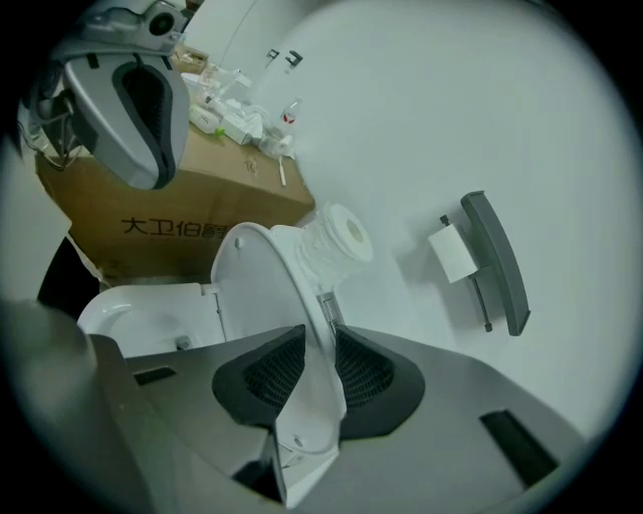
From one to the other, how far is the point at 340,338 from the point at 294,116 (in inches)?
30.87

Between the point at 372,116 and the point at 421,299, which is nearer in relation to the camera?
the point at 421,299

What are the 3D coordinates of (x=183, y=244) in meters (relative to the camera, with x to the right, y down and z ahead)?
(-0.499, -0.036, 0.433)

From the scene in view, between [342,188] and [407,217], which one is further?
[342,188]

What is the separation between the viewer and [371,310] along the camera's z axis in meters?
0.42

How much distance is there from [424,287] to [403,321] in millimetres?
108

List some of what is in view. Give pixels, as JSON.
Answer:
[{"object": "lid", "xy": [264, 286]}, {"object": "paper holder", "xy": [492, 261]}]

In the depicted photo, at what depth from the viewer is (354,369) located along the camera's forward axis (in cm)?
8.1

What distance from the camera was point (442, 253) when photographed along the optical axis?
0.817 feet

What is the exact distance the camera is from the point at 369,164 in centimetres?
40.6

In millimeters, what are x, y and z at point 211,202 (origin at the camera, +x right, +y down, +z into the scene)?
(-302, -143, 349)

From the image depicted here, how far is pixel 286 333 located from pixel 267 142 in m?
0.63

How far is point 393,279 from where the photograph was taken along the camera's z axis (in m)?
0.38

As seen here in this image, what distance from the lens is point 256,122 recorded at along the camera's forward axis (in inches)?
16.28

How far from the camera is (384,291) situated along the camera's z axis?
394 millimetres

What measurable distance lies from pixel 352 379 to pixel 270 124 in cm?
82.0

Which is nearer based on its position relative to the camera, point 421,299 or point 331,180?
point 421,299

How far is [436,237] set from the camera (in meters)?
0.26
